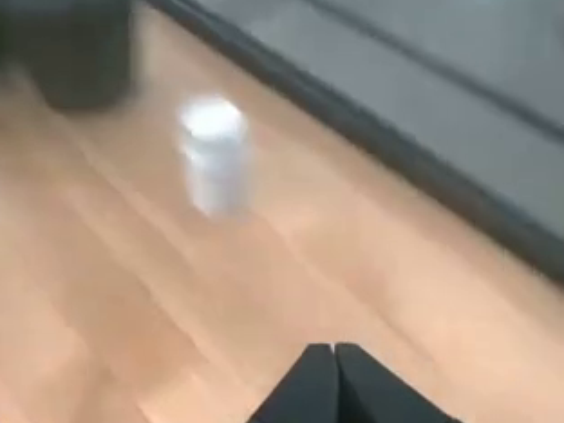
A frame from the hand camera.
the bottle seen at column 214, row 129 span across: 1.6 inches
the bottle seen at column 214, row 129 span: 3.0 inches
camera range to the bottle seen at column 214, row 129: 14.0 inches
